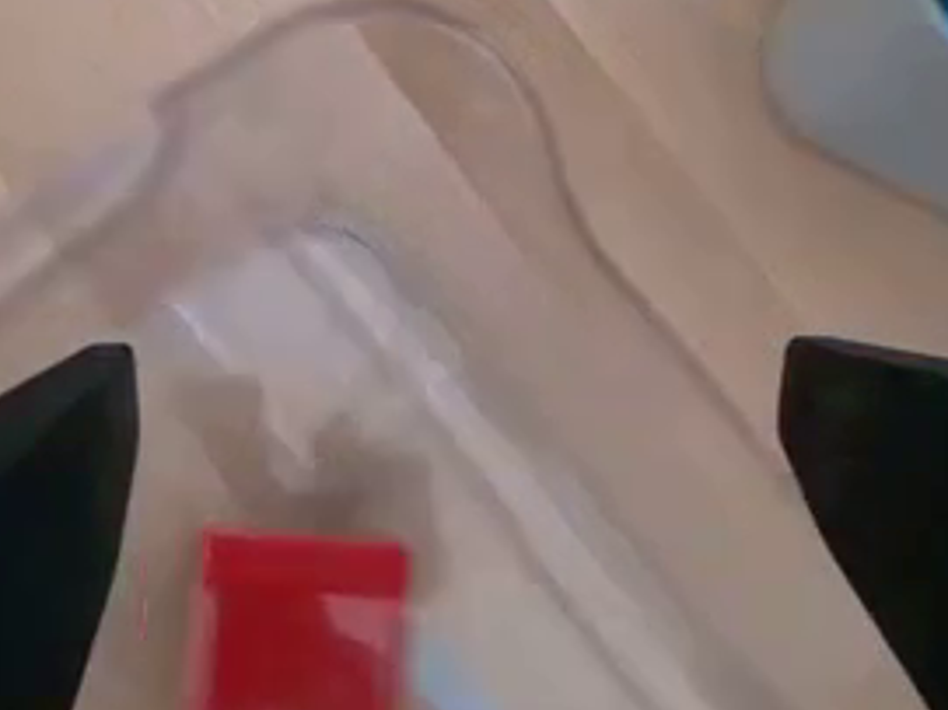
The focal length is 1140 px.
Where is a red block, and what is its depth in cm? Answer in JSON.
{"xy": [292, 669], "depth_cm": 23.0}
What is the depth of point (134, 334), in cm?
26.9
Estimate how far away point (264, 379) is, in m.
0.27
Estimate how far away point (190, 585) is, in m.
0.26
